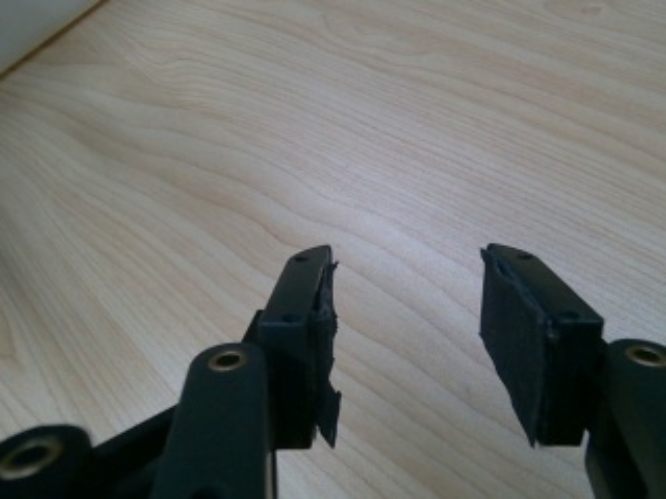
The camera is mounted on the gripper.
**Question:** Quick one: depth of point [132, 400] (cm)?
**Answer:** 17.5 centimetres

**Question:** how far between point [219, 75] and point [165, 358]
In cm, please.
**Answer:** 16.5 centimetres

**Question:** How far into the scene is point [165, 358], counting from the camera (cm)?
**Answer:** 18.0 centimetres

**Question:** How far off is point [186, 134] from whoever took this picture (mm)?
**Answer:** 245 millimetres

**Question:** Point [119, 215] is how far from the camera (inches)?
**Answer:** 8.9 inches

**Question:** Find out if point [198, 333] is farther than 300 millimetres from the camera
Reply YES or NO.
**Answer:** NO

